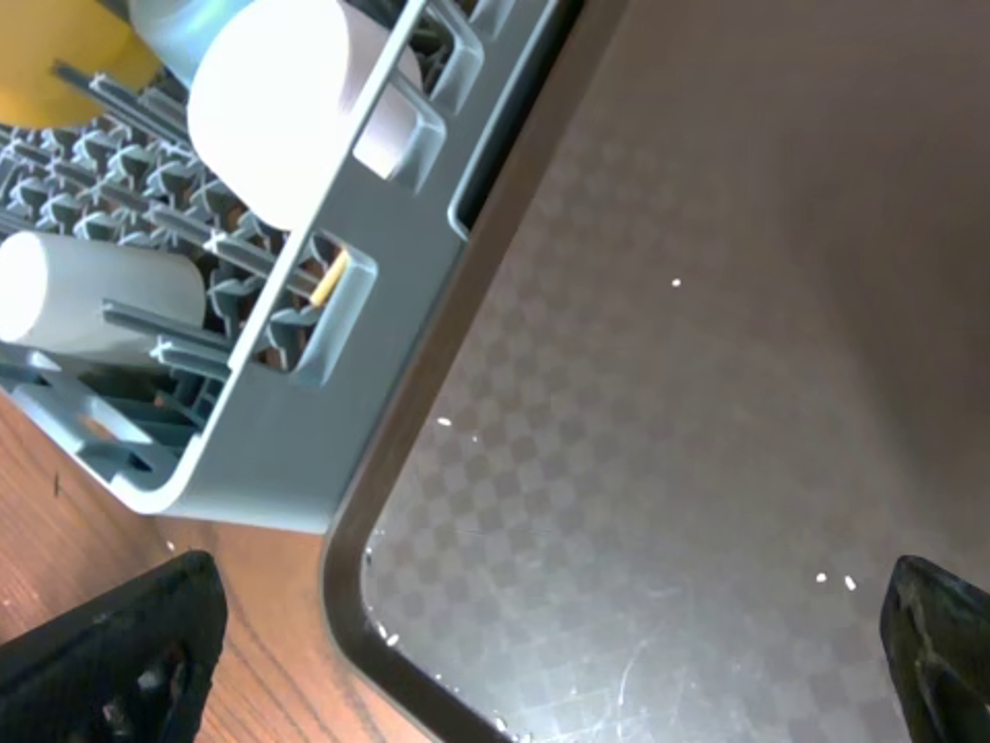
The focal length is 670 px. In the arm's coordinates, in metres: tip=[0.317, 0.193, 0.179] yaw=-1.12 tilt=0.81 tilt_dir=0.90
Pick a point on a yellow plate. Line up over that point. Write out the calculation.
Yellow plate: pixel (29, 31)
Spot straight below the gripper: (745, 585)
Gap right in the picture: about -0.341 m
Gap up in the picture: about 0.285 m
Picture right, in the arm's axes = (cos(yaw), sin(yaw)) = (cos(-1.12), sin(-1.12)) = (0.436, -0.900)
Picture up, in the arm's axes = (-sin(yaw), cos(yaw)) = (0.900, 0.436)
Move = gap right * picture right + gap up * picture up = -0.341 * (0.436, -0.900) + 0.285 * (0.900, 0.436) = (0.108, 0.431) m
Target = tip + move = (0.317, 0.193) + (0.108, 0.431) = (0.425, 0.624) m
Length of the move = sqrt(0.108^2 + 0.431^2) = 0.444 m
Lined up already (within 0.02 m)? 0.444 >= 0.02, so no
